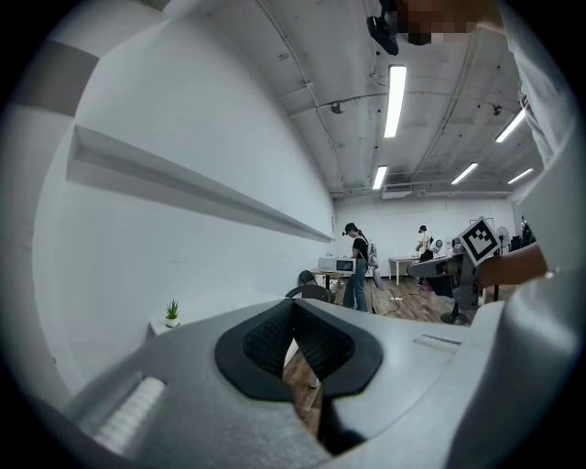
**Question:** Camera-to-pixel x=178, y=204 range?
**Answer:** 62 centimeters

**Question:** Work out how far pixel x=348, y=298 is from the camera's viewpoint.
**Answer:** 239 centimeters

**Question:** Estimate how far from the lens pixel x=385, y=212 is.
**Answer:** 448 centimeters

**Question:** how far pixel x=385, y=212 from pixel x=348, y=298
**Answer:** 374 centimeters

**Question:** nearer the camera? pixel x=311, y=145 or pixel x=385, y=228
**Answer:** pixel x=311, y=145

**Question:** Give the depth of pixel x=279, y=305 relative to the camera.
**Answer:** 9 centimeters

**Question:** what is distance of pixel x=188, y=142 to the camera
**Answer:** 51 centimeters

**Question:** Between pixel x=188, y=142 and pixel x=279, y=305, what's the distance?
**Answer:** 81 centimeters

